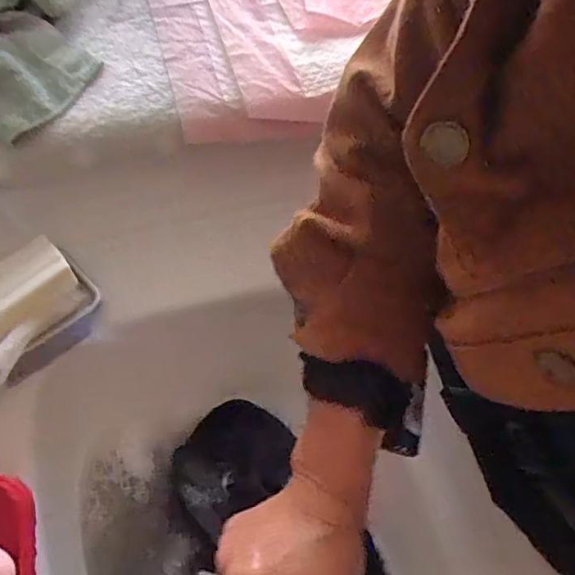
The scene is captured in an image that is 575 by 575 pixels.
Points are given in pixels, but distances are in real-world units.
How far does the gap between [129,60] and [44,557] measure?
424 mm

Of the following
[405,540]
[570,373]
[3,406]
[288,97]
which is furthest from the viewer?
[405,540]

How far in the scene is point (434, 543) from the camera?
54.4 centimetres

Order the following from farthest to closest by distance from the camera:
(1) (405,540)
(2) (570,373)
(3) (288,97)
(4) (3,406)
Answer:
(1) (405,540), (3) (288,97), (4) (3,406), (2) (570,373)

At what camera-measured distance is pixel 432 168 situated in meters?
0.18

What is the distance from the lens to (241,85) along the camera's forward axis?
449mm

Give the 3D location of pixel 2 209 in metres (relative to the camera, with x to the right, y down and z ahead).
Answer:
(-0.231, -0.064, 0.409)

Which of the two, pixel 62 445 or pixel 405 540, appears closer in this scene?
pixel 62 445

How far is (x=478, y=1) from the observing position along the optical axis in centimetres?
16.2

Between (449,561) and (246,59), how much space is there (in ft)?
1.65

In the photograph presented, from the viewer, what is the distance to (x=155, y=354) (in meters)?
0.45

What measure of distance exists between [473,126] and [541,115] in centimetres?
1.9

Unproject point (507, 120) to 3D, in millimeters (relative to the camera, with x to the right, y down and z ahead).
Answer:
(67, -51, 175)

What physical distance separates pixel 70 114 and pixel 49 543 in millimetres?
350

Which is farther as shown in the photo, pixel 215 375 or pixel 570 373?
pixel 215 375

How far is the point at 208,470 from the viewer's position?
1.523ft

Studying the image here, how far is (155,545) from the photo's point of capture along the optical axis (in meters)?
0.45

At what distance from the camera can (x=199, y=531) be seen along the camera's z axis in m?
0.45

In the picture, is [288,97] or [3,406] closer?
[3,406]

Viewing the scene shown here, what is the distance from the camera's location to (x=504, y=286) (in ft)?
0.65

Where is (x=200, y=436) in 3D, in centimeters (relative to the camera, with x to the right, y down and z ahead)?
(-7.9, 13.4, 47.5)

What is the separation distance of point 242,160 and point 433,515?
39.6 cm

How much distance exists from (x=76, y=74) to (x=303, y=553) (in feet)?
1.30
